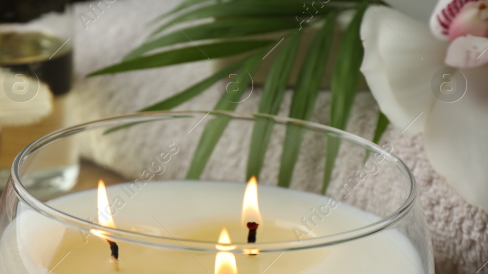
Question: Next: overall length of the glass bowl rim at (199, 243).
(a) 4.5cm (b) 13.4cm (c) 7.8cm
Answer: (b)

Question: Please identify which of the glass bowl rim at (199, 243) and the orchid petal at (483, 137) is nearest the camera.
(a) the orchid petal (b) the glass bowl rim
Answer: (b)

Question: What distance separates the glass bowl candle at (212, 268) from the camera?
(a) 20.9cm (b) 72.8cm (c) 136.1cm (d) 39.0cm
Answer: (d)

